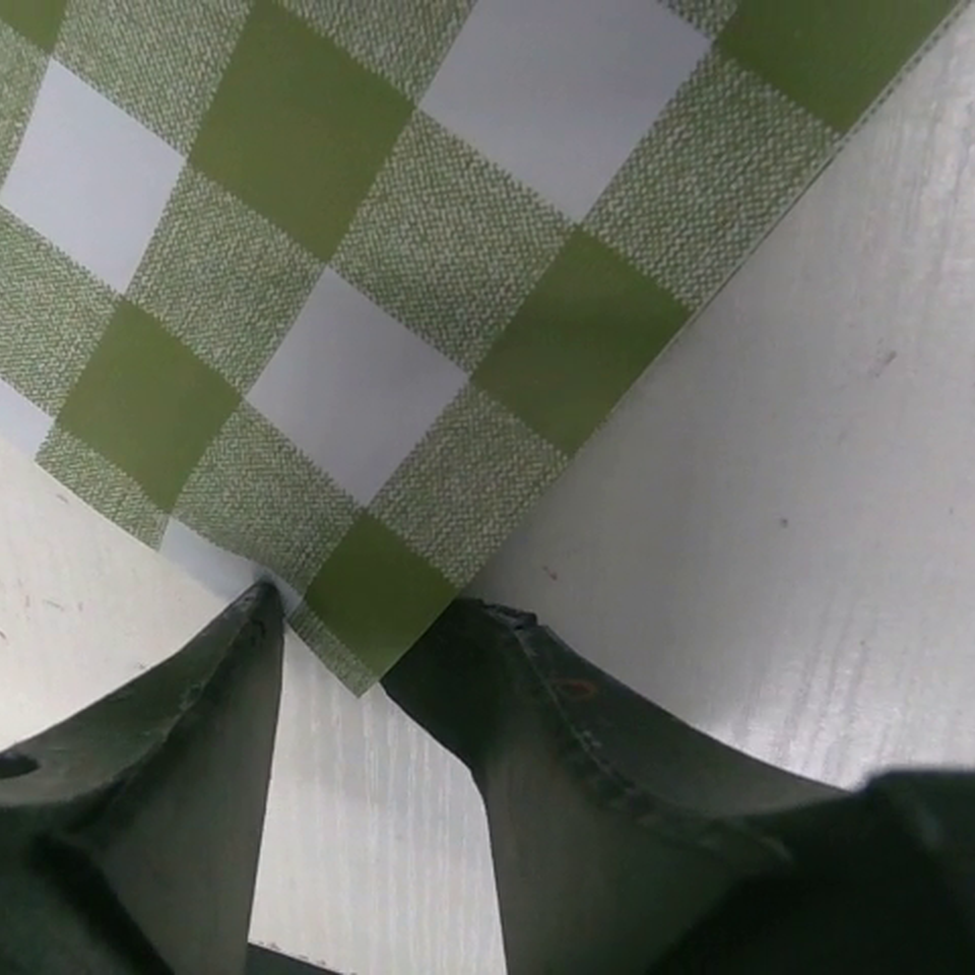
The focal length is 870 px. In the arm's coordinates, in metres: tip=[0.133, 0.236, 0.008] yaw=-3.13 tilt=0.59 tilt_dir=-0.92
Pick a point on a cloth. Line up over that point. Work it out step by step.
Cloth: pixel (293, 248)
Where the gripper would land: (378, 589)
Gap right in the image ≈ -0.007 m
Gap up in the image ≈ 0.059 m
Image right, in the arm's axes = (cos(yaw), sin(yaw)) = (cos(-3.13), sin(-3.13)) = (-1.000, -0.012)
Image up, in the arm's axes = (-sin(yaw), cos(yaw)) = (0.012, -1.000)
Move = gap right × image right + gap up × image up = -0.007 × (-1.000, -0.012) + 0.059 × (0.012, -1.000) = (0.008, -0.059) m
New position = tip + move = (0.133, 0.236) + (0.008, -0.059) = (0.141, 0.177) m
Distance to move = √(0.008² + (-0.059)²) = 0.060 m
Lined up to begin with (within 0.02 m)? 0.060 ≥ 0.02, so no
